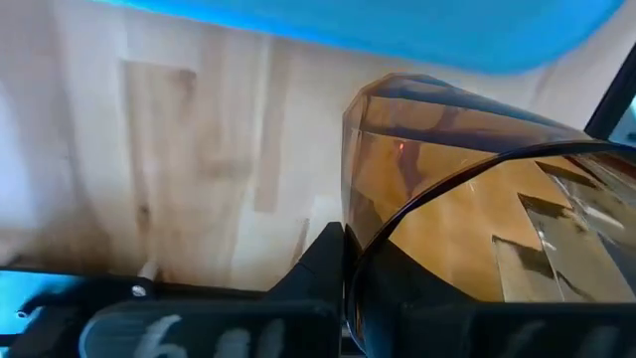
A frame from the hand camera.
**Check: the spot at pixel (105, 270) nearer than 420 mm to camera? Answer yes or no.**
Yes

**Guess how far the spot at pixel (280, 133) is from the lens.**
Approx. 225 mm

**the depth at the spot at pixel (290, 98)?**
Approx. 213 mm

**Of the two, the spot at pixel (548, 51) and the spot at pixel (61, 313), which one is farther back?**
The spot at pixel (61, 313)

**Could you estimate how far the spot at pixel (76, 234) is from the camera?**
Approx. 250 mm

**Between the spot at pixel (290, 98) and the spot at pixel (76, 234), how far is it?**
Approx. 200 mm

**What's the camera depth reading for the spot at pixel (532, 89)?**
Approx. 221 mm

